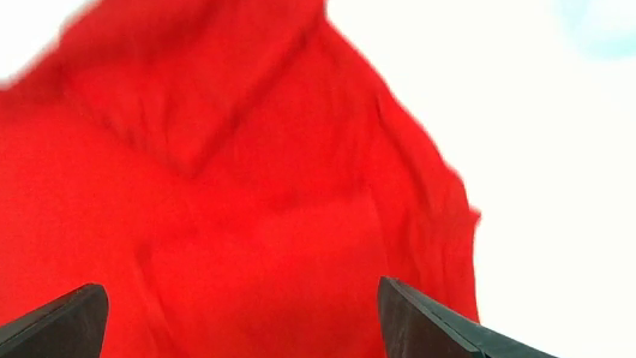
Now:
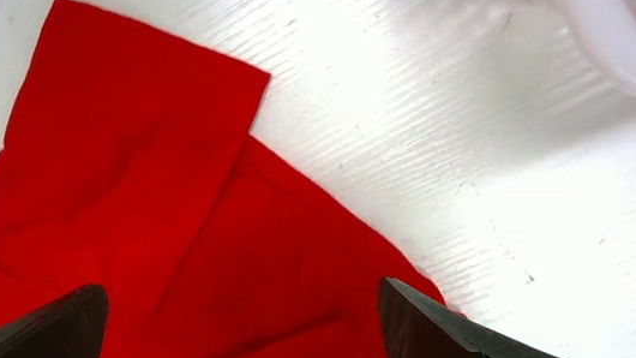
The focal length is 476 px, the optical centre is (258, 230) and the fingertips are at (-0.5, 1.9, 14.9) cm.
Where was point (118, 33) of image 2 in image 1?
out of view
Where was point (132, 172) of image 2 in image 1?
[213, 27]
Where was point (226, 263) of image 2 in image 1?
[277, 124]
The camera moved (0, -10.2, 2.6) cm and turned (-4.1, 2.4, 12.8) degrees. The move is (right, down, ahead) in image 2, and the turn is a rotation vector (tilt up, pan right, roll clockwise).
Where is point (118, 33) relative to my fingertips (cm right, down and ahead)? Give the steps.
Match in image 1: out of view, so can't triangulate
Depth by eye ≈ 23.4 cm
Right of the camera = (x - centre x) · depth / focal length = (118 - 258) · 23.4 / 476 = -6.9 cm
Down from the camera = (y - centre y) · depth / focal length = (33 - 230) · 23.4 / 476 = -9.7 cm
Offset = (right, down, depth) - fingertips = (-6.9, -9.7, 23.4) - (-0.5, 1.9, 14.9) = (-6.4, -11.6, 8.5) cm
Between the fingers? no
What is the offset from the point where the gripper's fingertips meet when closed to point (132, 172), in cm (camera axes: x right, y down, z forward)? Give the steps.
Match in image 1: (213, 27)
Lens distortion: small
Corrected for the turn = (213, 27) rotated by (4.1, -2.4, -12.8) degrees = (141, 2)
Disparity in y = 2 - 172 = -170 px
Pixels from centre = 2 - 230 = -228 px
Depth = (focal length · move down - pixels from centre · move ahead) / disparity = (476 · (-10.2) - (-228) · 2.6) / (-170) = (-4855.2 - (-592.8)) / (-170) = -4262.4 / (-170) = 25.1 cm
Right of the camera = (x - centre x) · depth / focal length = (132 - 258) · 25.1 / 476 = -6.6 cm
Down from the camera = (y - centre y) · depth / focal length = (172 - 230) · 25.1 / 476 = -3.1 cm
Offset = (right, down, depth) - fingertips = (-6.6, -3.1, 25.1) - (-0.5, 1.9, 14.9) = (-6.1, -5.0, 10.2) cm
Between the fingers? no
